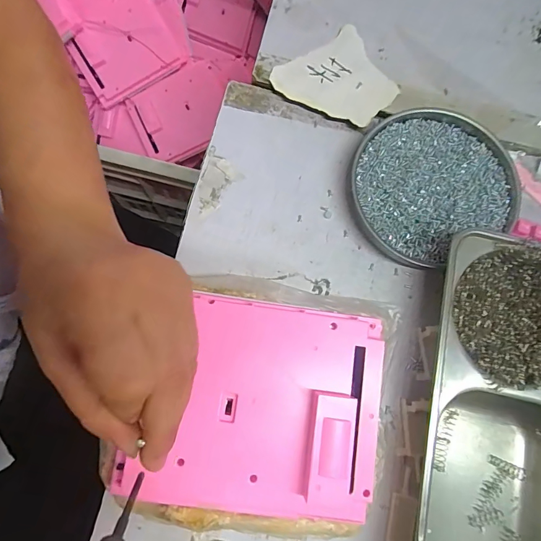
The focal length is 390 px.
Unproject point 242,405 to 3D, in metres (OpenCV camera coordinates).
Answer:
(-0.017, 0.084, 0.243)

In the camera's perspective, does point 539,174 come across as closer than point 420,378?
No

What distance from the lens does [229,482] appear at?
23.3cm

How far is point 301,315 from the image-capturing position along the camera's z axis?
0.255m

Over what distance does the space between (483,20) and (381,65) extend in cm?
11.0

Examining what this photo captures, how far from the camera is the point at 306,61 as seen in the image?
13.92 inches

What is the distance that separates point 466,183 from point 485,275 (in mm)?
90

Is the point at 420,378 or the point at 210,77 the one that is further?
the point at 210,77

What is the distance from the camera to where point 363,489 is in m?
0.237

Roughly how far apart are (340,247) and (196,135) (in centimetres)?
42.5

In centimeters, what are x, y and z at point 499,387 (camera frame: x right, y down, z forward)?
(16.0, 8.2, 27.3)

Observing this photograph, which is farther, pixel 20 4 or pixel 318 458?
pixel 20 4

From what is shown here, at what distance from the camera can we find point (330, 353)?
251 millimetres

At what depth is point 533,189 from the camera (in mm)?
348

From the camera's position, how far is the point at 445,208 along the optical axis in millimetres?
332

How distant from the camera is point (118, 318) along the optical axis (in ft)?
0.496

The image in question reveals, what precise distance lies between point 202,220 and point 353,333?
0.512 feet

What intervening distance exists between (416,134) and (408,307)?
0.150 meters

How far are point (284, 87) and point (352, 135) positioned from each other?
74 mm

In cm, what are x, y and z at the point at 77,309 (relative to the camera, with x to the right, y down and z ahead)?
(-7.4, 1.5, 15.0)

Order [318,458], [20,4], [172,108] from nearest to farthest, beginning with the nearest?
[318,458] → [20,4] → [172,108]

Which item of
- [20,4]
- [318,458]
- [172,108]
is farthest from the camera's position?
[172,108]

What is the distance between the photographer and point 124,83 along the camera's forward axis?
0.644 meters
